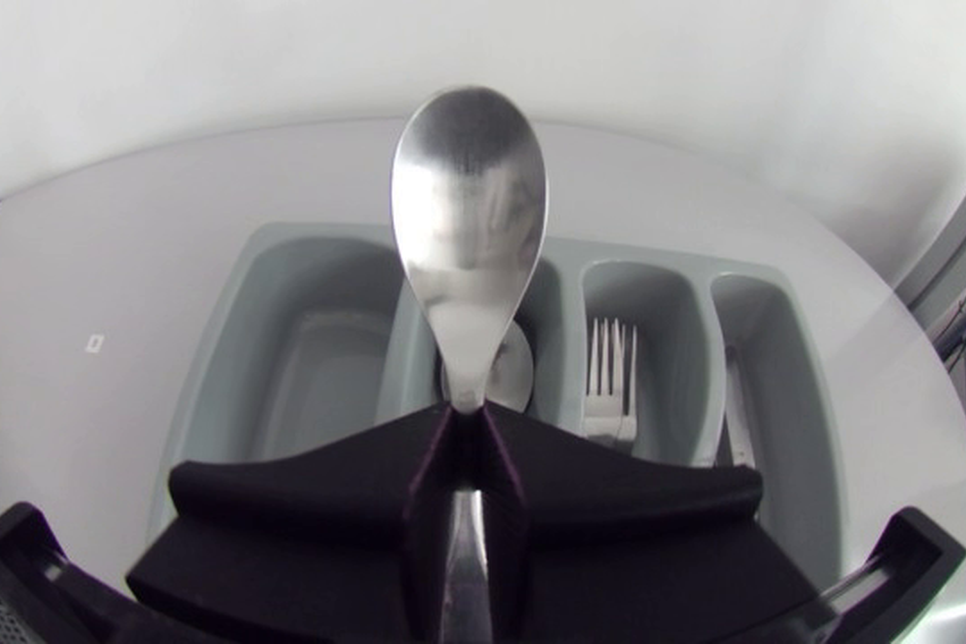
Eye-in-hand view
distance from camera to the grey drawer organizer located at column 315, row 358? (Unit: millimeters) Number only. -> 200
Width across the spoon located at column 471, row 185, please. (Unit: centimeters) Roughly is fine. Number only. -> 3
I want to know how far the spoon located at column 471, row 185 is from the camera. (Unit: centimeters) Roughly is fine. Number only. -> 9
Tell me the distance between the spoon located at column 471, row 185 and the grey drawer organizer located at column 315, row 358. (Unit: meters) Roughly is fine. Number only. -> 0.15
